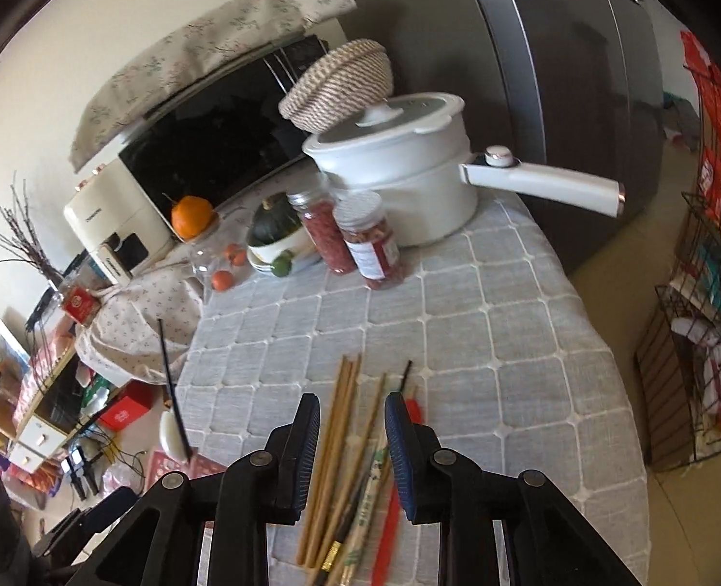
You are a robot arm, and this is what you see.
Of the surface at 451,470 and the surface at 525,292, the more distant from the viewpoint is the surface at 525,292.
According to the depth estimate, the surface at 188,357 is forty-five centimetres from the camera.
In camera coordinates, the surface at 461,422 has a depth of twenty-four centimetres.
